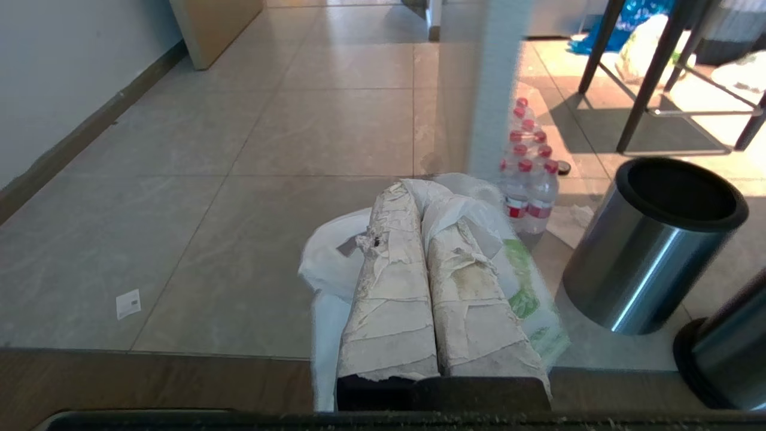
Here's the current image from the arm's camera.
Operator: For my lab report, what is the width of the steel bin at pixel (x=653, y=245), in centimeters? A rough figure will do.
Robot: 21 centimeters
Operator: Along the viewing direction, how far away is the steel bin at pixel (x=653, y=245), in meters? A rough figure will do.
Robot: 0.67 meters
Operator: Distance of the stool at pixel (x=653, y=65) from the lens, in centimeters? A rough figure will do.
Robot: 109 centimeters
